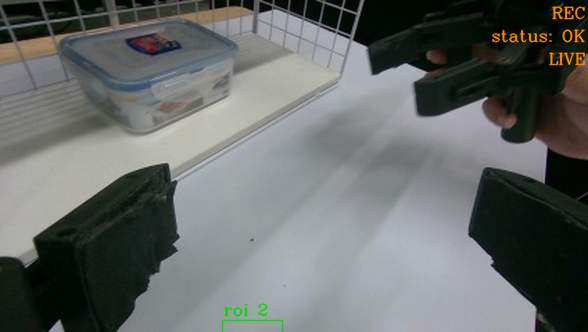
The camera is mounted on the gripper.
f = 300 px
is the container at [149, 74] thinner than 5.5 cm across No.
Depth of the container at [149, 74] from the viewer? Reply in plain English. 21.8 cm or so.
